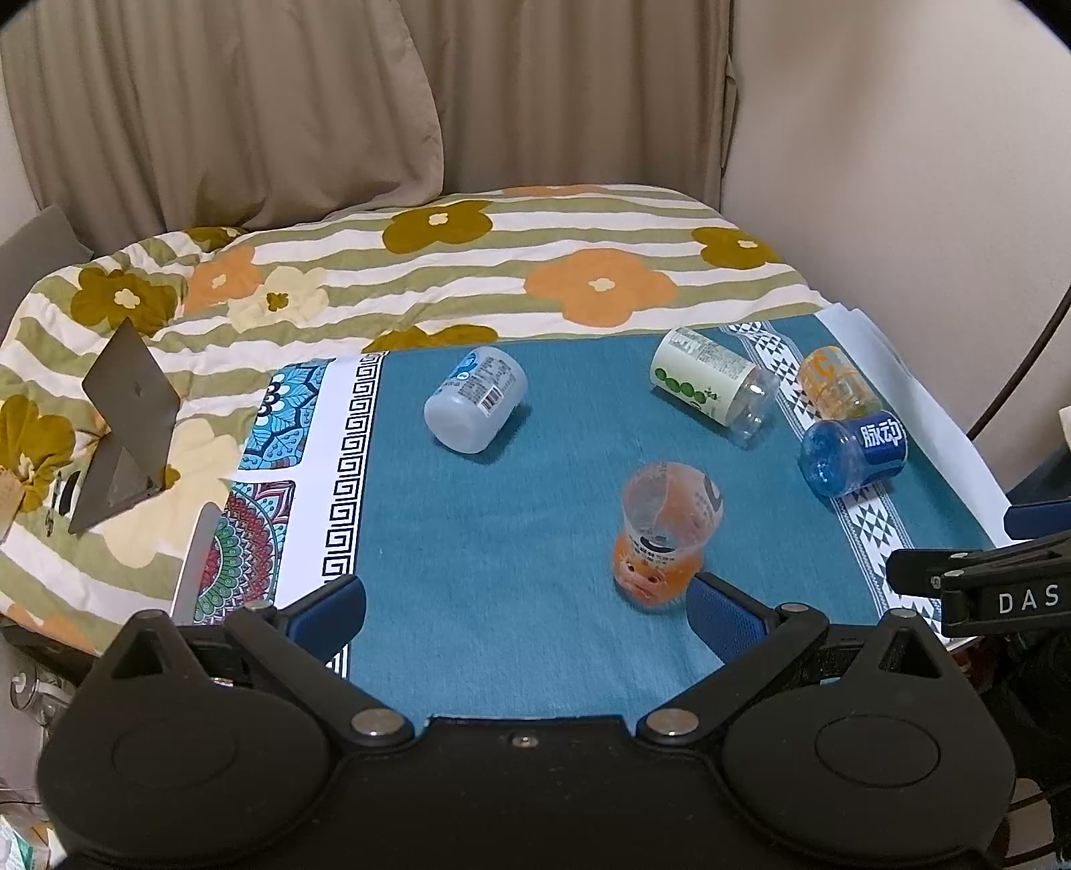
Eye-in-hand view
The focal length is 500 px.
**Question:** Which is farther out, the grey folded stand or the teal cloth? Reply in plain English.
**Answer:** The grey folded stand is more distant.

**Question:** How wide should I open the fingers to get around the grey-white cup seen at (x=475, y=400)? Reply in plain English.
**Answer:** 5.8 cm or so.

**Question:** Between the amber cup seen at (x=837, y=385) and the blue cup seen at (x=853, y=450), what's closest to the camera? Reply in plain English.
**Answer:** the blue cup

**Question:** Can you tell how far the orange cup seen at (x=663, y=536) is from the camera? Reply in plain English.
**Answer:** It's roughly 26.4 cm from the lens.

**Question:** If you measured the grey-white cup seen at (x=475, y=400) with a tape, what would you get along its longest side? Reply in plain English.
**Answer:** It's 9.2 cm long.

